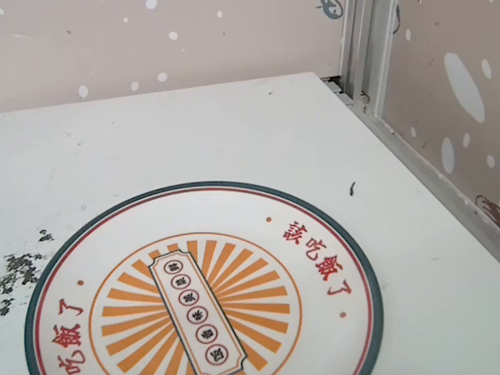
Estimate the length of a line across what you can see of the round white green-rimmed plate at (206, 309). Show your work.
Actual span ≈ 17.3 cm
Edge pixels: (26, 328), (381, 328)
Span in the image = 381 - 26 = 355 px
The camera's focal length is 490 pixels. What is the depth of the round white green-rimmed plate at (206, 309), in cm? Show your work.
Distance from the camera = focal length × actual span / span in the image = 490 × 17.3 / 355 = 23.9 cm
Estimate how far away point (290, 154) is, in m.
0.394
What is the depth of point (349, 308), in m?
0.253
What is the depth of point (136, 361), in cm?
23.5
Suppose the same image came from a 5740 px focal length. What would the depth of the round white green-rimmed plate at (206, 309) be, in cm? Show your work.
Distance from the camera = focal length × actual span / span in the image = 5740 × 17.3 / 355 = 279.7 cm
